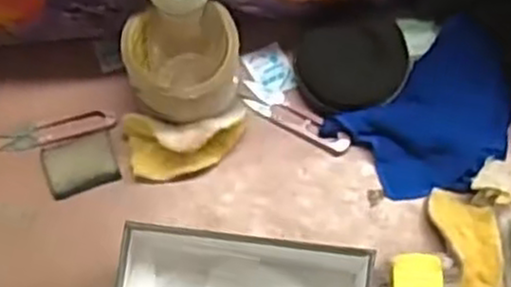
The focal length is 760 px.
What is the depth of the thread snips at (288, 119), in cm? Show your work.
Edges: (238, 90), (348, 150)
Physical span ≈ 10.4 cm
Apparent span = √((348 − 238)² + (150 − 90)²) = 125 px
Distance = focal length × physical span ÷ apparent span = 760 × 10.4 ÷ 125 = 63.2 cm
